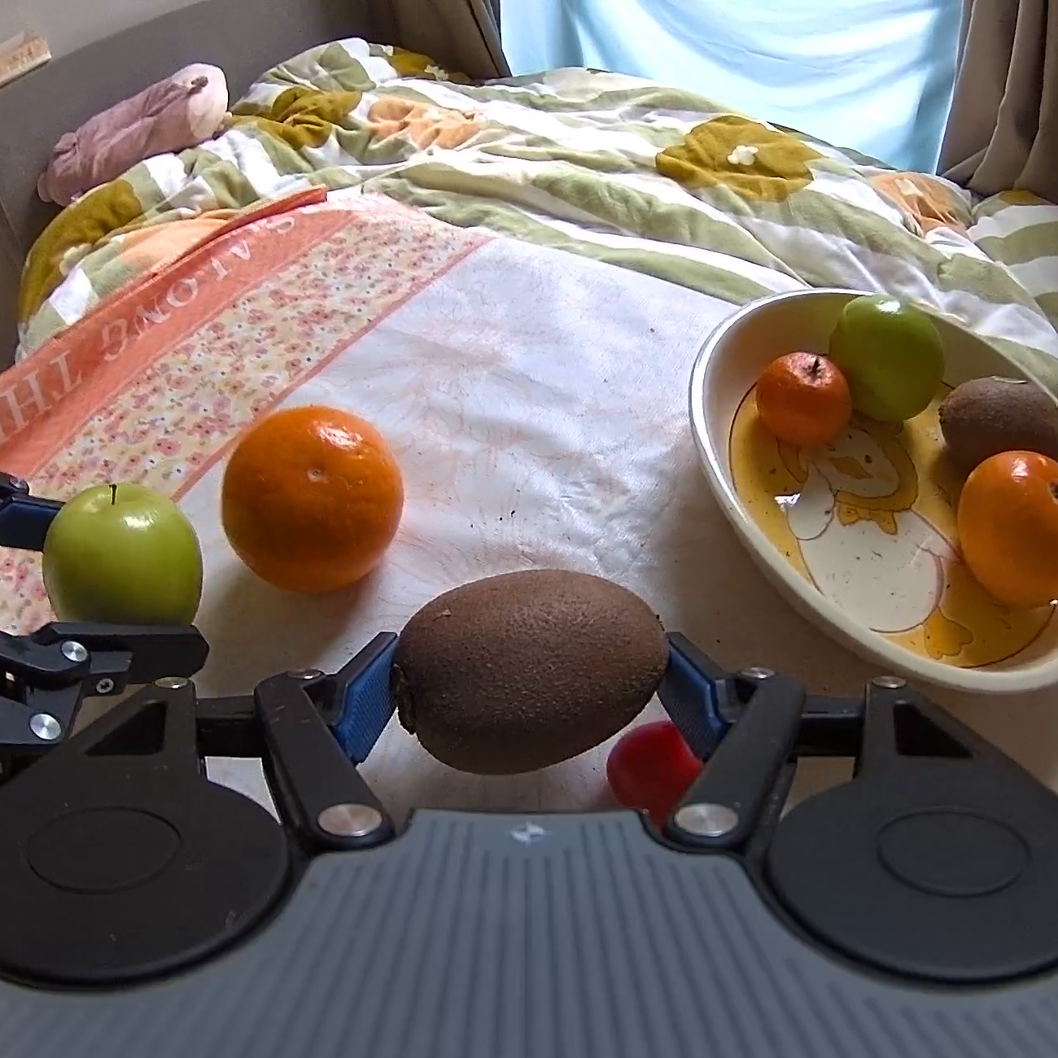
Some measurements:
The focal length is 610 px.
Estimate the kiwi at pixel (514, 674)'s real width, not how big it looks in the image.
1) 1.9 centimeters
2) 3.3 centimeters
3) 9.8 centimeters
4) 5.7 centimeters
4
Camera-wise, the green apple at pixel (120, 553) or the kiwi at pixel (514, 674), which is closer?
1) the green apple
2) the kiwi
2
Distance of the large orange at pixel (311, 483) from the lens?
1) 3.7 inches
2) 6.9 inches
2
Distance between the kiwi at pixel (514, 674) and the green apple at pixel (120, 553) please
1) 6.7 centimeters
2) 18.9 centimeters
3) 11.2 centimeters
3
